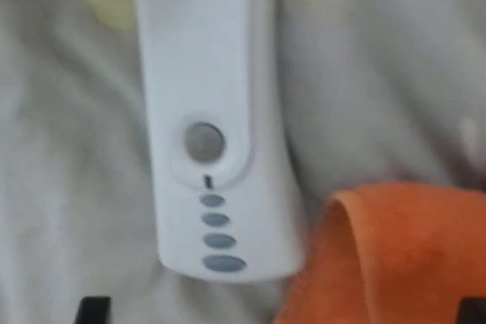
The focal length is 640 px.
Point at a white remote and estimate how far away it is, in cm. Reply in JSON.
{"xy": [231, 219], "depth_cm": 25.4}
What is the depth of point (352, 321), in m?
0.25
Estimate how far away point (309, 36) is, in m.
0.22
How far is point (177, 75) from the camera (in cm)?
23.1
